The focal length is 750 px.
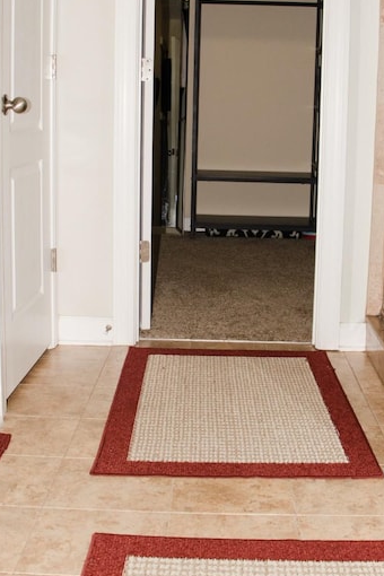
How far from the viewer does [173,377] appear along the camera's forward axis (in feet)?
9.18

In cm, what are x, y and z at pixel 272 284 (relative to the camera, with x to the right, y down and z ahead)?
(45, -3, 419)

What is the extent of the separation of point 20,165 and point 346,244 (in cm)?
133

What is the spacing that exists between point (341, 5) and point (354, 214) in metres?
0.83

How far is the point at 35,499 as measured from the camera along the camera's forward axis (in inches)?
78.7

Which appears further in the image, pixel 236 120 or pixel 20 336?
pixel 236 120

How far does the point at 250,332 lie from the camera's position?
3.33 m

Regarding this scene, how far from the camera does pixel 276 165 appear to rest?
5.73 metres

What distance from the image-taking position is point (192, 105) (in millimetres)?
5517

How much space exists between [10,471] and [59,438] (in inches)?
9.1

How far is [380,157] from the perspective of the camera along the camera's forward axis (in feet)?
9.69

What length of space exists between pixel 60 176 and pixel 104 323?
0.63 m

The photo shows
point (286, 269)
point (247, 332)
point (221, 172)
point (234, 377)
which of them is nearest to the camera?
point (234, 377)

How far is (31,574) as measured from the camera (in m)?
1.71

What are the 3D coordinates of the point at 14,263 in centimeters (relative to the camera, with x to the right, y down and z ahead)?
(-60, -9, 255)

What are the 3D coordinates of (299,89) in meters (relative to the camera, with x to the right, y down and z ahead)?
(0.84, -1.54, 5.63)

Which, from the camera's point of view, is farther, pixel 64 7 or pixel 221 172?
pixel 221 172

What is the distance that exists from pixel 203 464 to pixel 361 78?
1.64 m

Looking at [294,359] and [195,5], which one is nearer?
[294,359]

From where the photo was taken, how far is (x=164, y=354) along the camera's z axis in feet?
9.98

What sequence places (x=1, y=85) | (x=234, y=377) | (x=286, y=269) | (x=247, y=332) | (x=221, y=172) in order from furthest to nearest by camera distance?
(x=221, y=172)
(x=286, y=269)
(x=247, y=332)
(x=234, y=377)
(x=1, y=85)

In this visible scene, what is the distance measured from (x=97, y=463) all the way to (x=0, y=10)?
1.36 metres

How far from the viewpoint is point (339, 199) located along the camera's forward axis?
295 centimetres
